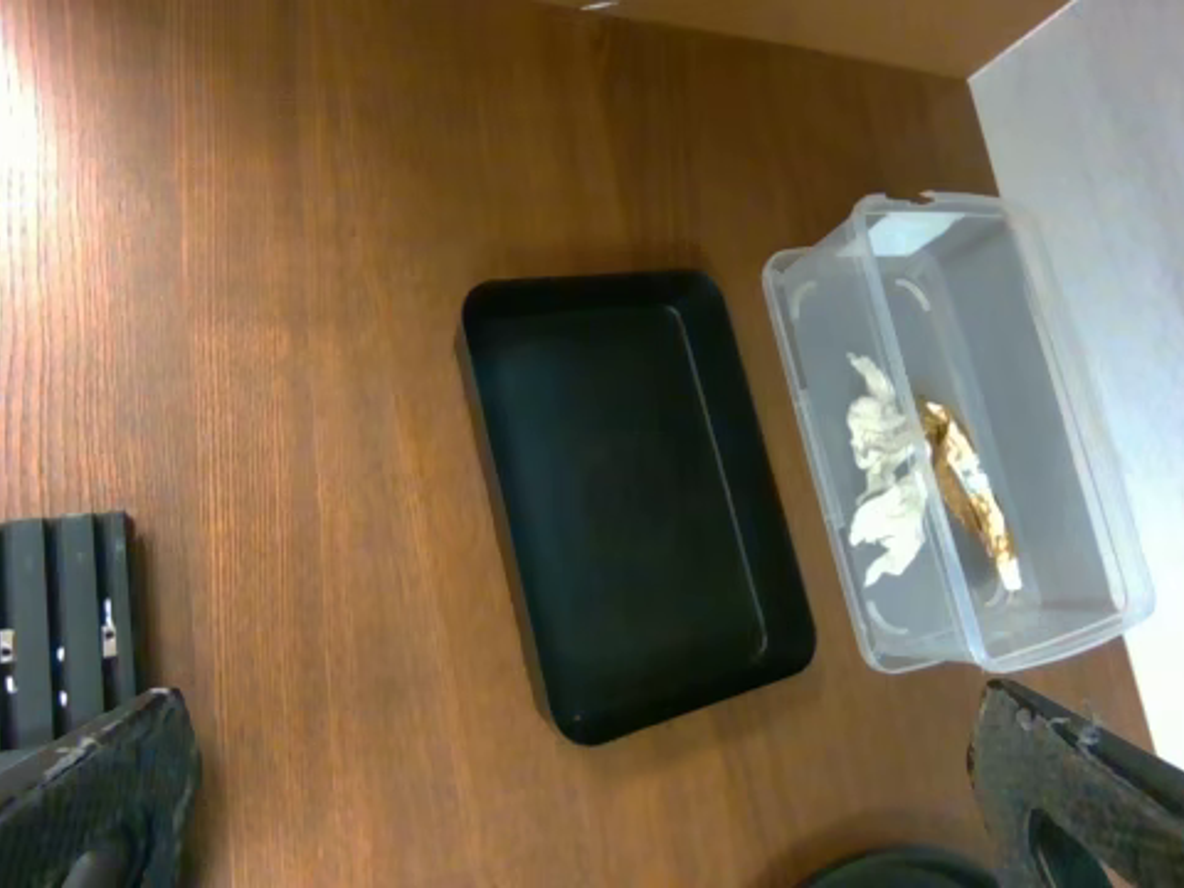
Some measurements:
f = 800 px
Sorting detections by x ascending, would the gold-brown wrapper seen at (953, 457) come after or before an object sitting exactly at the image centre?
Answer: After
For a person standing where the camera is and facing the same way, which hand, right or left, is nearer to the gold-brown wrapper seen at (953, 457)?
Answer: Right
